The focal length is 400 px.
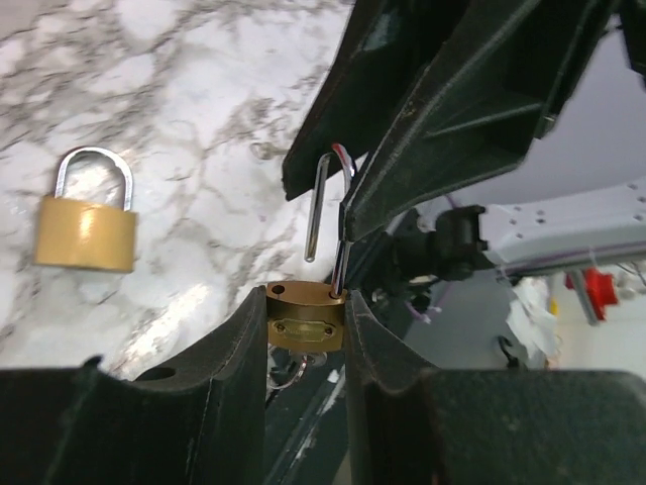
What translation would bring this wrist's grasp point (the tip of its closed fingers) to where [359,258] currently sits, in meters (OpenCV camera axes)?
(0.052, -0.004, 0.386)

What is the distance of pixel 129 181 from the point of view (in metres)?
0.336

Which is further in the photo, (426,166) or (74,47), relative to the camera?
(74,47)

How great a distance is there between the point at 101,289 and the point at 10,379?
0.314 m

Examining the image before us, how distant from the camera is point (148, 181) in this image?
1.154 feet

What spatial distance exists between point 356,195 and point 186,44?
0.381m

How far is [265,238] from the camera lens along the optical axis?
0.434 m

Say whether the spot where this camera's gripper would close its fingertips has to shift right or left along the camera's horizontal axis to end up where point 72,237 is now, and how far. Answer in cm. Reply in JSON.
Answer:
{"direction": "left", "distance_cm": 17.9}

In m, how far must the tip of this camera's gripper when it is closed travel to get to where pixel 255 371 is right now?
0.055

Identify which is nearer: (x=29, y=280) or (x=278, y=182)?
(x=29, y=280)

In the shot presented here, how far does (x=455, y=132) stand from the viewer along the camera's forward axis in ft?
0.410

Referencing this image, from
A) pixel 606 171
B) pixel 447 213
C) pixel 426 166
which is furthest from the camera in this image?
pixel 606 171

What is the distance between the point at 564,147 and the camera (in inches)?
26.71

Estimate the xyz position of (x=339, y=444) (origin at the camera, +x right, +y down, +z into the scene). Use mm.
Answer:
(16, 225, 451)

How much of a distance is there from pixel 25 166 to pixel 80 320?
0.121 metres

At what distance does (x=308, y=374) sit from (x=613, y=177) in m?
0.620

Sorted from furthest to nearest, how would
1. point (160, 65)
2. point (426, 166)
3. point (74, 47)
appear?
point (160, 65) > point (74, 47) > point (426, 166)

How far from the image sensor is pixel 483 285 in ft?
2.608

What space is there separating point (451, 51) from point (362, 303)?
0.256ft

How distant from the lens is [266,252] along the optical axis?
432 mm

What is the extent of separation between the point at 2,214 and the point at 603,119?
0.782 m

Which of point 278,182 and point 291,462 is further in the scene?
point 278,182

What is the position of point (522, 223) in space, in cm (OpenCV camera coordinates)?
(22.4, -2.7, 44.9)

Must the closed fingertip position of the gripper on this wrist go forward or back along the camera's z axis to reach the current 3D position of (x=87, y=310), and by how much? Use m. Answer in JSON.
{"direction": "forward", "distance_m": 0.151}

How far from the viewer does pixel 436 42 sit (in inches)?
5.50

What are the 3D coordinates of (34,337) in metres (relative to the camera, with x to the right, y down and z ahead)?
(-0.204, 0.063, 0.274)

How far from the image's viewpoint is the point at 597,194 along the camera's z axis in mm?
415
